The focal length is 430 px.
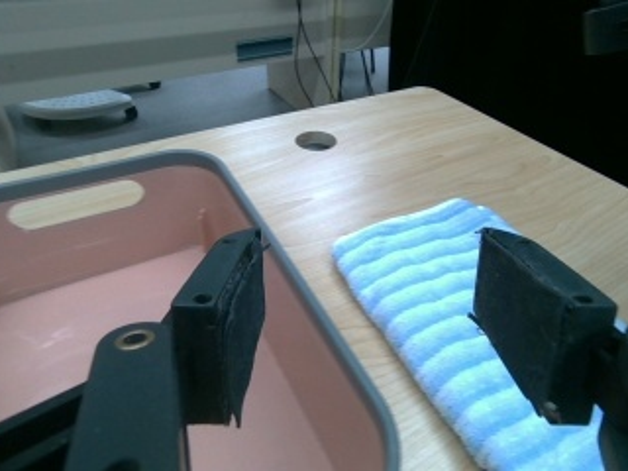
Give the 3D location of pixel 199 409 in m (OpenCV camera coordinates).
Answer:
(-0.020, 0.030, 0.073)

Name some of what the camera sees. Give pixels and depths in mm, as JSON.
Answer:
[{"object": "basin", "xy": [36, 314], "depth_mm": 302}, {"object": "towel", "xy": [430, 295], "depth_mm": 302}]

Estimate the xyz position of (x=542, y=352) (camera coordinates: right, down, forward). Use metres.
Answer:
(0.041, 0.021, 0.074)

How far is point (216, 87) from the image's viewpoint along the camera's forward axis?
208.8 centimetres

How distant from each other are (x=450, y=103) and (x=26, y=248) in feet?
1.781

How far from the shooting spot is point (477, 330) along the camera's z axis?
0.922 ft

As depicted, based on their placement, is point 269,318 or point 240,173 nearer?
point 269,318

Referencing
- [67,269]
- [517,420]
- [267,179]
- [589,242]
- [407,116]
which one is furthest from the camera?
[407,116]

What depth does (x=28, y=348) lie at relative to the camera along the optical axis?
0.923ft

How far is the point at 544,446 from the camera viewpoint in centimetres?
22.3

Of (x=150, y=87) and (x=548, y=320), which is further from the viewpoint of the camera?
(x=150, y=87)

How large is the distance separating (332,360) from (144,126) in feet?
5.876

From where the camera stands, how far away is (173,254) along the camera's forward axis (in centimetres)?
34.9

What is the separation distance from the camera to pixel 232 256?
0.286 feet

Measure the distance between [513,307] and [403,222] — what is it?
0.919 ft

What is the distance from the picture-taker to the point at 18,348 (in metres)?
0.281

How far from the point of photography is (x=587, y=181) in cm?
45.4

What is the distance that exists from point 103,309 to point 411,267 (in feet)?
0.744
